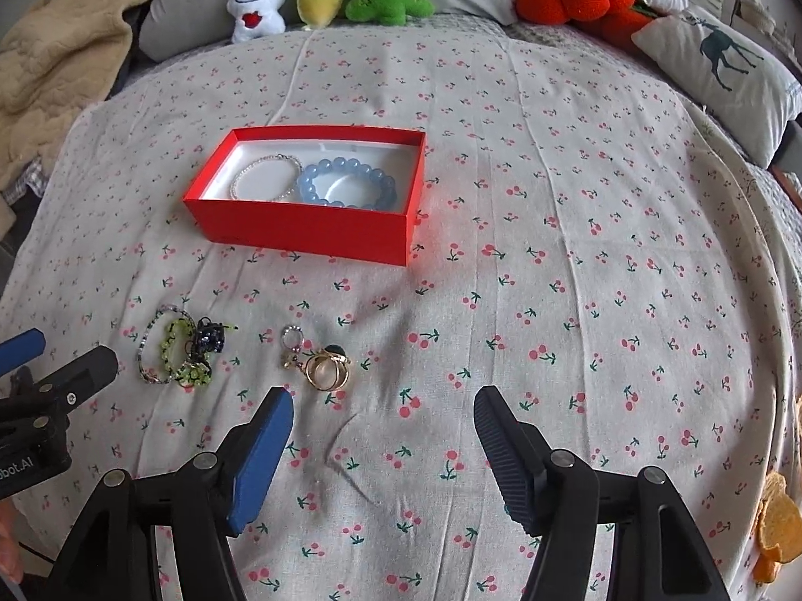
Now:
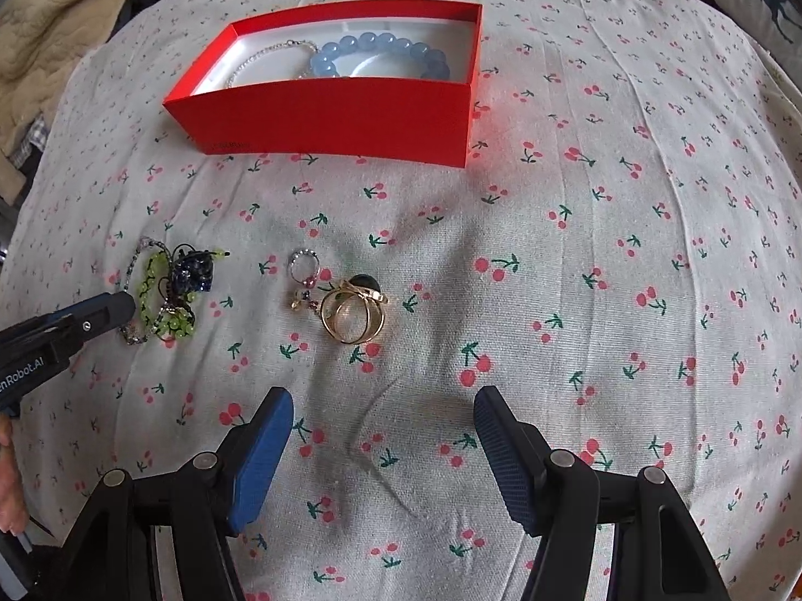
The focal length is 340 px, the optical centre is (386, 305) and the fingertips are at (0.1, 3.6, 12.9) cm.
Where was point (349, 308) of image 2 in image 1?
[325, 367]
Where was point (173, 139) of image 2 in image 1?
[182, 223]
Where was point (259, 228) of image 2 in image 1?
[259, 308]
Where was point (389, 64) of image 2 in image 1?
[354, 185]
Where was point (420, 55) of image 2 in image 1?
[377, 180]
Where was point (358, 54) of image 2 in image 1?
[332, 174]
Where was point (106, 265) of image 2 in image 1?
[125, 323]
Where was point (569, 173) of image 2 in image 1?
[482, 267]
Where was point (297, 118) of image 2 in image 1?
[287, 228]
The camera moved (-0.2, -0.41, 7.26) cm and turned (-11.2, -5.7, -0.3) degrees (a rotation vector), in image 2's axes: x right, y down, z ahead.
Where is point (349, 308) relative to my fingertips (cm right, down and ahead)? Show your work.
Same point in image 1: (325, 367)
Lens distortion: too large to triangulate
Depth by eye ≈ 14.8 cm
Right of the camera = (x − centre x) × depth / focal length = (349 − 386) × 14.8 / 340 = -1.6 cm
Down from the camera = (y − centre y) × depth / focal length = (308 − 305) × 14.8 / 340 = 0.1 cm
Offset = (right, down, depth) − fingertips = (-1.6, 0.1, 14.8) − (0.1, 3.6, 12.9) = (-1.7, -3.5, 1.9) cm
Is that point where the fingertips would close? no
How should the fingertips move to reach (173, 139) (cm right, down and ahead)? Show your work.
Same point in image 1: (182, 223)
Lens distortion: too large to triangulate
Depth by eye ≈ 20.2 cm
Right of the camera ≈ -16.5 cm
Down from the camera ≈ -12.9 cm
Offset = (right, down, depth) − fingertips = (-16.5, -12.9, 20.2) − (0.1, 3.6, 12.9) = (-16.6, -16.5, 7.3) cm
Is that point where the fingertips would close? no
